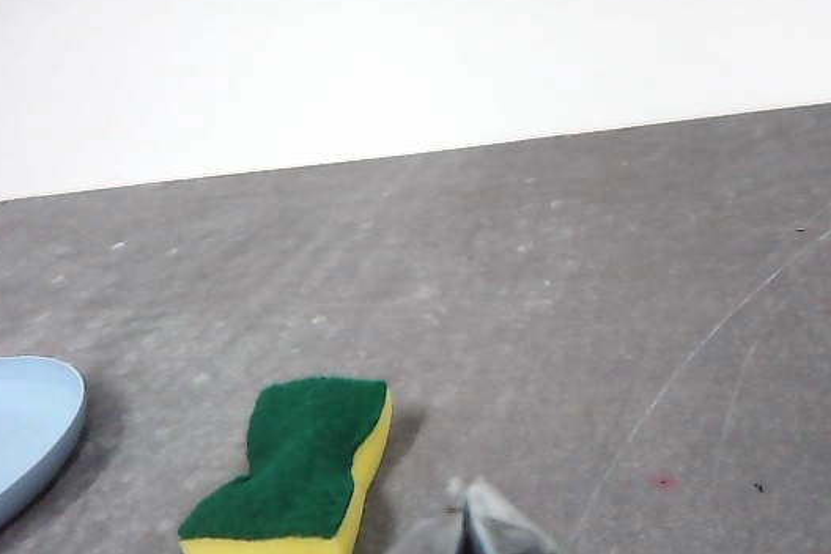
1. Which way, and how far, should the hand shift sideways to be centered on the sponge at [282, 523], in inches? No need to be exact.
3 in to the left
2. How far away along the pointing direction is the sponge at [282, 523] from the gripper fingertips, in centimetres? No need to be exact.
approximately 12 cm
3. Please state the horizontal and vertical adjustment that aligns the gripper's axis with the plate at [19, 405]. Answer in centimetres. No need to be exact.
27 cm to the left; 11 cm down
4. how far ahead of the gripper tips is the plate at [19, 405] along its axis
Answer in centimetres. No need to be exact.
approximately 28 cm
